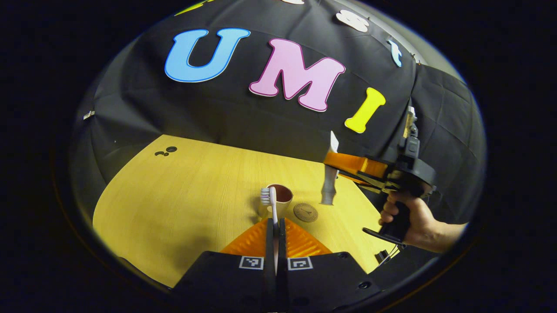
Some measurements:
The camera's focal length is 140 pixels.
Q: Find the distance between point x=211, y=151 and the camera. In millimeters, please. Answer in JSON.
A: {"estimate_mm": 573}
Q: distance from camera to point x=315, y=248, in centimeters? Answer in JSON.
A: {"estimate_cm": 8.1}
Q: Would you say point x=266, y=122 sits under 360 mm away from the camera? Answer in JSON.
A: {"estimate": false}
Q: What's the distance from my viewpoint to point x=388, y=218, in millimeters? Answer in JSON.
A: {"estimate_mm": 151}
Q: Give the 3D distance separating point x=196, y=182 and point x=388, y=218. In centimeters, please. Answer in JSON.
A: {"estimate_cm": 50.3}
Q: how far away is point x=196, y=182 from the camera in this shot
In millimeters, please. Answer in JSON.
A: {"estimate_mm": 391}
